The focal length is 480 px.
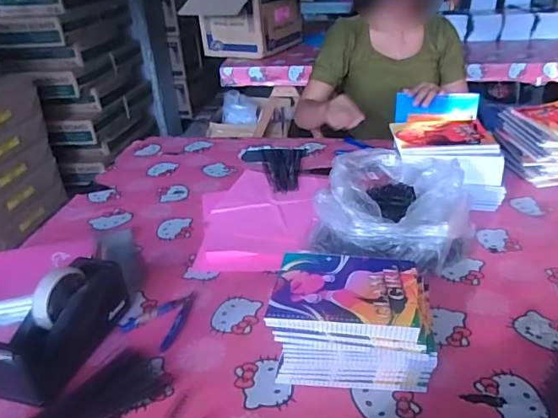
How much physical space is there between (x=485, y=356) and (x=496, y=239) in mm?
311

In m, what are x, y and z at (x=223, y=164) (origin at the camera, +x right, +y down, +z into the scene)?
(-0.146, -0.117, 1.281)

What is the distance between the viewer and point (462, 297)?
0.771 m

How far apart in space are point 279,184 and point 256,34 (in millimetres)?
1471

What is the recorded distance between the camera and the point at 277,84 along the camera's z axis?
237.6 centimetres

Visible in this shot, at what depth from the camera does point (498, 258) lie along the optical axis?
85.7 cm

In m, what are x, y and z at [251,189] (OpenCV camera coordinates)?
(-0.064, -0.047, 1.140)

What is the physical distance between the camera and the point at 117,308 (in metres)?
0.780

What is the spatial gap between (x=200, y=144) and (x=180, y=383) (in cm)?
86.7

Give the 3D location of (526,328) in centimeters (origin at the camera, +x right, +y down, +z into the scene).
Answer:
(37.2, 18.0, 69.8)

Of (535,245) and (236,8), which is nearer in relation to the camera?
(535,245)

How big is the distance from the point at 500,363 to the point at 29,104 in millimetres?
2571

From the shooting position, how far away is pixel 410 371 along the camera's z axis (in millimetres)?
615

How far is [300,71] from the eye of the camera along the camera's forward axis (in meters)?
2.308

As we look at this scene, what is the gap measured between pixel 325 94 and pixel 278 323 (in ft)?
3.141

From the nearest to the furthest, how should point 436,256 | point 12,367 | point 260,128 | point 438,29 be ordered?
point 12,367
point 436,256
point 438,29
point 260,128

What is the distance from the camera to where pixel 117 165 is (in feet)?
4.357

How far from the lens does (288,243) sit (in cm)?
92.8

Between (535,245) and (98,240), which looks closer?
(535,245)

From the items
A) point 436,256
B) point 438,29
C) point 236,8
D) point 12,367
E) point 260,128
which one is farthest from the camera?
point 260,128

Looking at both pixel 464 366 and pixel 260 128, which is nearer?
pixel 464 366

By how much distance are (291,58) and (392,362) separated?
79.42 inches

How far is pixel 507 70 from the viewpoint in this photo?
2.129 metres
